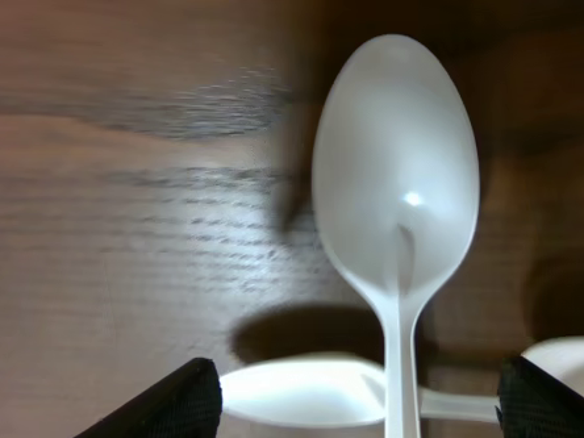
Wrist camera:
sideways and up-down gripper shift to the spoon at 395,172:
right 1 cm / up 4 cm
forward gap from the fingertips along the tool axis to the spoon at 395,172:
2 cm
